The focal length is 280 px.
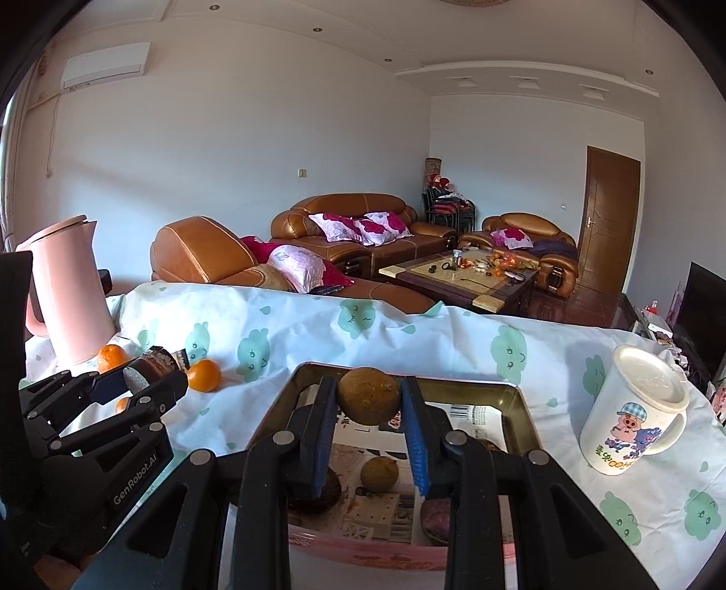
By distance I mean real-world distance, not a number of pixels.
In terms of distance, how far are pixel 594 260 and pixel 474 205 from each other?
6.818 feet

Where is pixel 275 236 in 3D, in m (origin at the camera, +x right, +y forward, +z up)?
(-0.871, 2.505, 0.729)

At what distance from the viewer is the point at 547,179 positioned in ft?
10.07

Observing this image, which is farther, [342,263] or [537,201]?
[537,201]

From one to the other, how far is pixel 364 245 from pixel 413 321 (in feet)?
7.21

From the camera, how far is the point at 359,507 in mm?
161

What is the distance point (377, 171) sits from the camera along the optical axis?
337.9 centimetres

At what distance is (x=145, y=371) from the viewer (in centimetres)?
12.9

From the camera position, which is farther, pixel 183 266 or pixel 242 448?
pixel 183 266

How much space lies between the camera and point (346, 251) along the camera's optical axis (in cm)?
211.7

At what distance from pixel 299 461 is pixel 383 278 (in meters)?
1.68

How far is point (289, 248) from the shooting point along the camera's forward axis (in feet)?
4.66

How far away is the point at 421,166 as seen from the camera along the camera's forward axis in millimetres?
4036

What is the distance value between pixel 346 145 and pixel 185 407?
336.3cm

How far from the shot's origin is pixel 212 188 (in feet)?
6.46

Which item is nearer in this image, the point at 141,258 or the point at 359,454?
the point at 359,454

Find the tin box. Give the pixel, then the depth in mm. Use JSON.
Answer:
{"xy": [517, 400], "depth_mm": 210}

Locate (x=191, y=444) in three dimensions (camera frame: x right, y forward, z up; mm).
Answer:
(-154, 190, -116)
